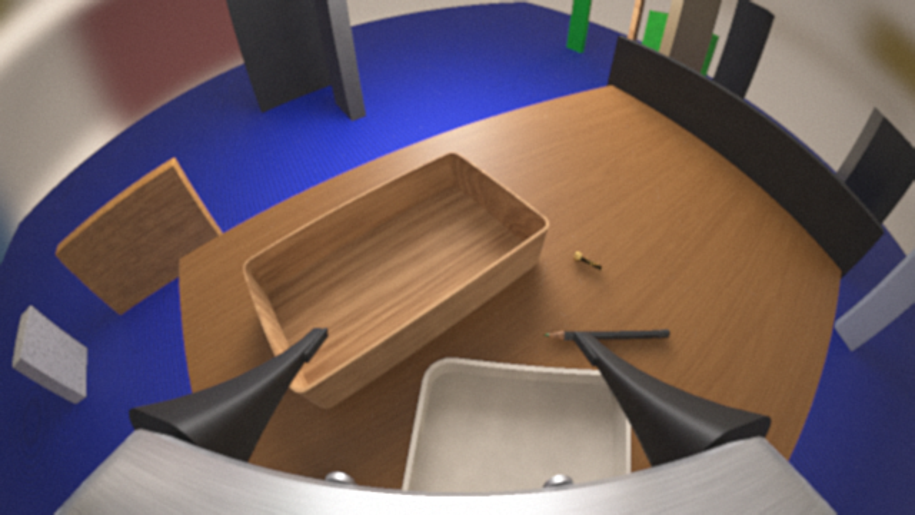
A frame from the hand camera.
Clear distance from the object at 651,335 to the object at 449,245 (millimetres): 56
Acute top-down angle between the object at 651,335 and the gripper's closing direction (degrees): 4
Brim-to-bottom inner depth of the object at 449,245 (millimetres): 47
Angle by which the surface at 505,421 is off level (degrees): 0
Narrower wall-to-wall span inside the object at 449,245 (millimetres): 133
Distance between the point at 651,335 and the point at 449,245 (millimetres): 205
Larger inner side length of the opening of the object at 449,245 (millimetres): 234
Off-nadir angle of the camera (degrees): 37
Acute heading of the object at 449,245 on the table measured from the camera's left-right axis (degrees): 38
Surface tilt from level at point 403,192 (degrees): 90
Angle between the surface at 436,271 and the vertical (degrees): 90
